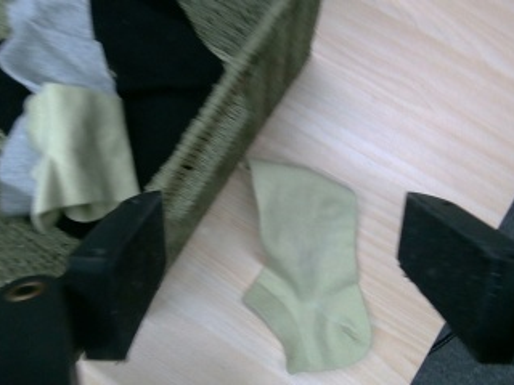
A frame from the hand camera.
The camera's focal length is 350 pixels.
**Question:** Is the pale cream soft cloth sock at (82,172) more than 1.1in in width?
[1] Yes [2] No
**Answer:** 1

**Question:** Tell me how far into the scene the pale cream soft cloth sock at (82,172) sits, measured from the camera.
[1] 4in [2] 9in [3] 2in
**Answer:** 2

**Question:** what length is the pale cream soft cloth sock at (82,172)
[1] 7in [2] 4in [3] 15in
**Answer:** 2

